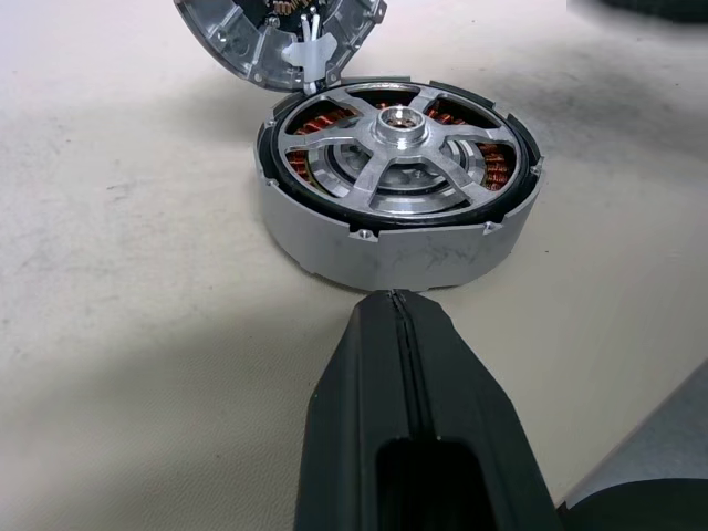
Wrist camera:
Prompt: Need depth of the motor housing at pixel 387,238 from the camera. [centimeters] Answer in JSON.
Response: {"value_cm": 11.6}

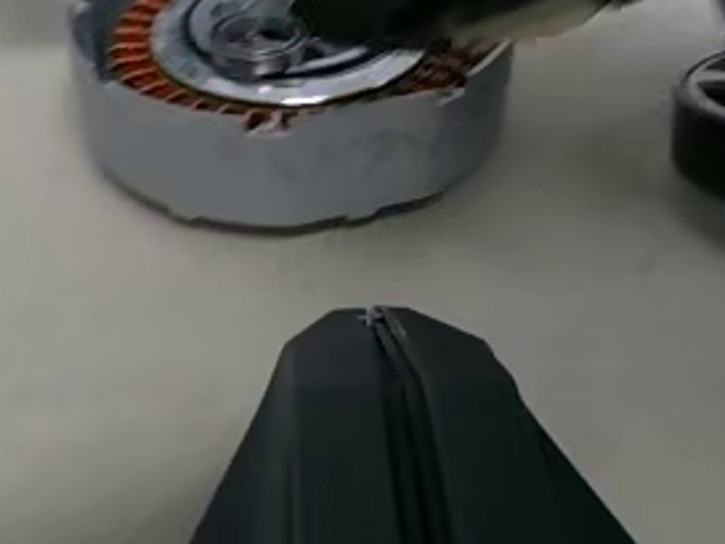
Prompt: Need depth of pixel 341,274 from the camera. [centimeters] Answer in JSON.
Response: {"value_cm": 19.7}

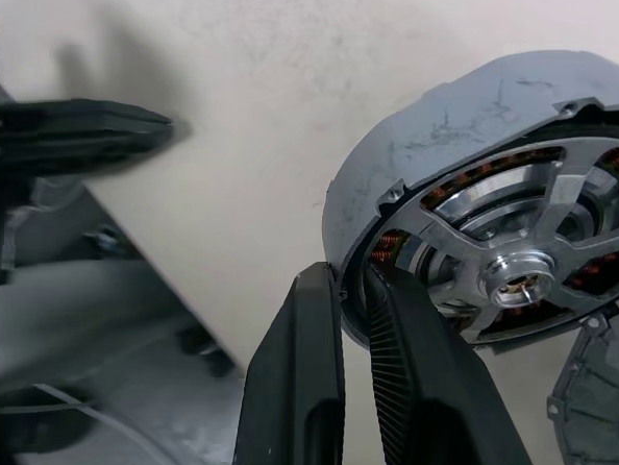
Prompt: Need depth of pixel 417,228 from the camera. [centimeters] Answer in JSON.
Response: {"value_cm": 8.8}

